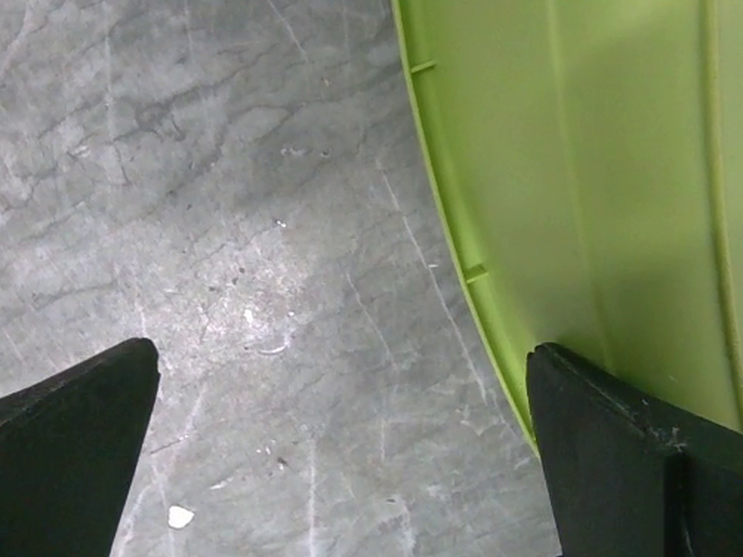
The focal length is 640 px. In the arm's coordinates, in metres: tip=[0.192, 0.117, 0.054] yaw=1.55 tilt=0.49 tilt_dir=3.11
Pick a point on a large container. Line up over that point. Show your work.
Large container: pixel (697, 86)
Where the gripper would land: (348, 275)
Error right in the picture: about 0.054 m
Error up in the picture: about 0.063 m
Picture right, in the arm's axes = (cos(yaw), sin(yaw)) = (cos(1.55), sin(1.55)) = (0.021, 1.000)
Picture up, in the arm's axes = (-sin(yaw), cos(yaw)) = (-1.000, 0.021)
Move = error right * picture right + error up * picture up = 0.054 * (0.021, 1.000) + 0.063 * (-1.000, 0.021) = (-0.062, 0.055) m
Goal = tip + move = (0.192, 0.117) + (-0.062, 0.055) = (0.130, 0.172) m
Length of the move = sqrt((-0.062)^2 + 0.055^2) = 0.083 m
Already lined up (within 0.02 m)? 0.083 >= 0.02, so no
